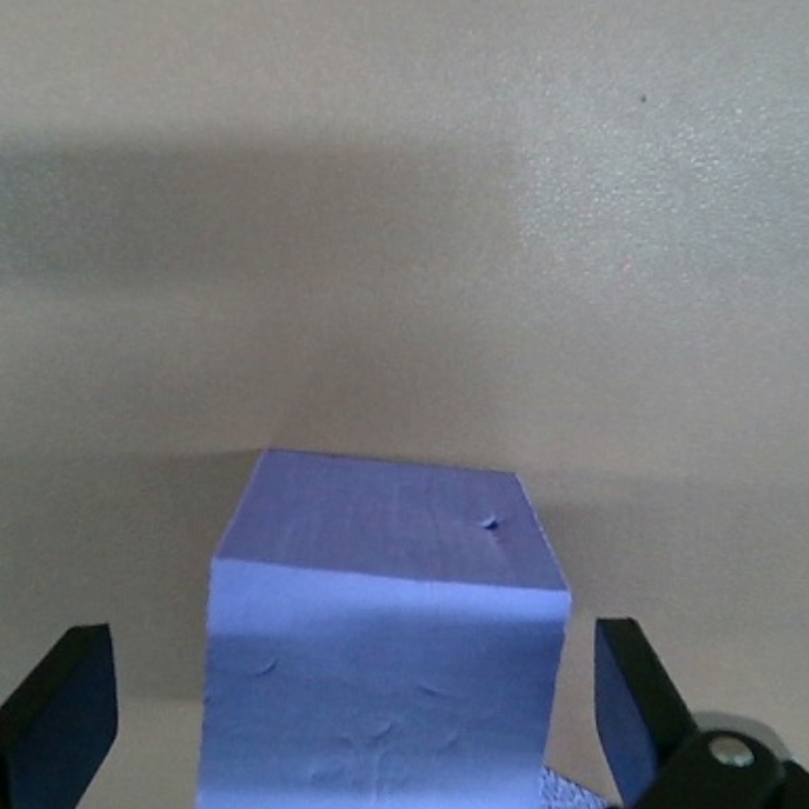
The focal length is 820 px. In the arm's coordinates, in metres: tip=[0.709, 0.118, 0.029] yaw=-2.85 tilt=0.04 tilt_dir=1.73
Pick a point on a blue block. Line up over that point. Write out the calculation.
Blue block: pixel (388, 599)
Where the gripper would land: (356, 635)
Error right in the image ≈ 0.008 m
Error up in the image ≈ 0.020 m
Image right, in the arm's axes = (cos(yaw), sin(yaw)) = (cos(-2.85), sin(-2.85)) = (-0.958, -0.287)
Image up, in the arm's axes = (-sin(yaw), cos(yaw)) = (0.287, -0.958)
Move = error right · image right + error up · image up = 0.008 · (-0.958, -0.287) + 0.020 · (0.287, -0.958) = (-0.002, -0.021) m
New position = tip + move = (0.709, 0.118) + (-0.002, -0.021) = (0.707, 0.097) m
Length of the move = √((-0.002)² + (-0.021)²) = 0.021 m
Lined up to begin with (within 0.02 m)? 0.021 ≥ 0.02, so no
